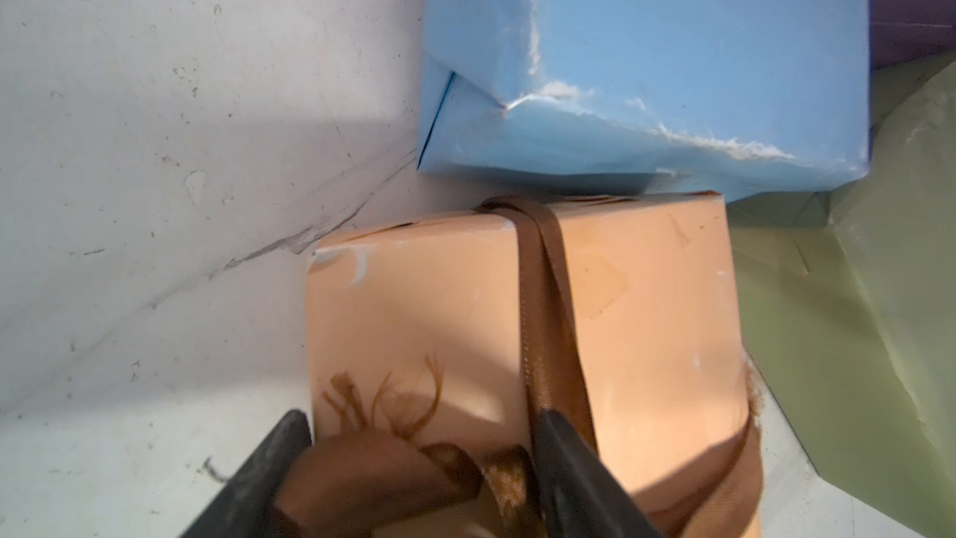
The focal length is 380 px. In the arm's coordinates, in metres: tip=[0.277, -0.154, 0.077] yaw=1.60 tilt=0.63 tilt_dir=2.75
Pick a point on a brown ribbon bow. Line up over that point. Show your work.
Brown ribbon bow: at (364, 482)
Going straight down, the gripper lands at: (430, 432)
Error right in the picture ~ -0.018 m
Error up in the picture ~ -0.001 m
Picture right, in the arm's axes = (cos(yaw), sin(yaw)) = (cos(1.60), sin(1.60)) = (-0.029, 1.000)
Picture up, in the arm's axes = (-sin(yaw), cos(yaw)) = (-1.000, -0.029)
Move = error right * picture right + error up * picture up = -0.018 * (-0.029, 1.000) + (-0.001) * (-1.000, -0.029) = (0.002, -0.018) m
New position = tip + move = (0.277, -0.154) + (0.002, -0.018) = (0.279, -0.172) m
Distance to move = sqrt(0.002**2 + (-0.018)**2) = 0.018 m
Lined up before moving (within 0.02 m)? 0.018 < 0.02, so yes
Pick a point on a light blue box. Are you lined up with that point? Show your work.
Light blue box: at (648, 23)
Going straight down, the gripper lands at: (430, 432)
Error right in the picture ~ 0.051 m
Error up in the picture ~ 0.096 m
Picture right, in the arm's axes = (cos(yaw), sin(yaw)) = (cos(1.60), sin(1.60)) = (-0.029, 1.000)
Picture up, in the arm's axes = (-sin(yaw), cos(yaw)) = (-1.000, -0.029)
Move = error right * picture right + error up * picture up = 0.051 * (-0.029, 1.000) + 0.096 * (-1.000, -0.029) = (-0.097, 0.048) m
New position = tip + move = (0.277, -0.154) + (-0.097, 0.048) = (0.180, -0.106) m
Distance to move = sqrt((-0.097)**2 + 0.048**2) = 0.108 m
Lined up (within 0.02 m)? 0.108 >= 0.02, so no
